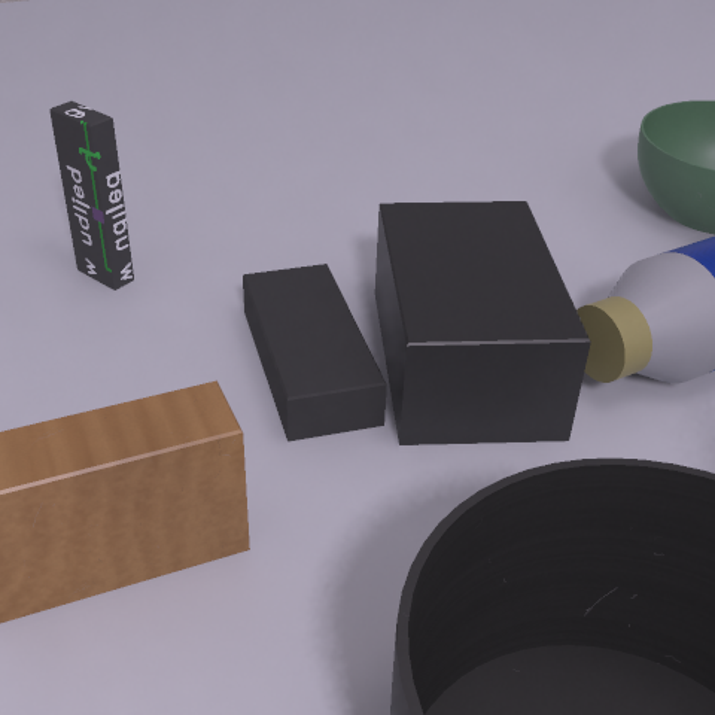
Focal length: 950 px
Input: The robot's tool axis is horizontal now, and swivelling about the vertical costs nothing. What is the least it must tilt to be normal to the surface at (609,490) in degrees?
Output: 0 deg
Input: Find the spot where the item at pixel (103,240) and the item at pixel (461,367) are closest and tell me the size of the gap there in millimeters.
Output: 109 millimeters
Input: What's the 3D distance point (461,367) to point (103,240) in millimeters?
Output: 174 millimeters
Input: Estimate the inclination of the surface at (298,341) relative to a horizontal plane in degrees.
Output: 0 deg
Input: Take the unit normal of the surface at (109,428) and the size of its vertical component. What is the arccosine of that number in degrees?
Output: 0 deg
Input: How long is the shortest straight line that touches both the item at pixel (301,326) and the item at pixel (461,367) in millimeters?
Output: 4 millimeters
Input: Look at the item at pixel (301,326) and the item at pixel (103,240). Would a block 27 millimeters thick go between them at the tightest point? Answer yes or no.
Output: yes
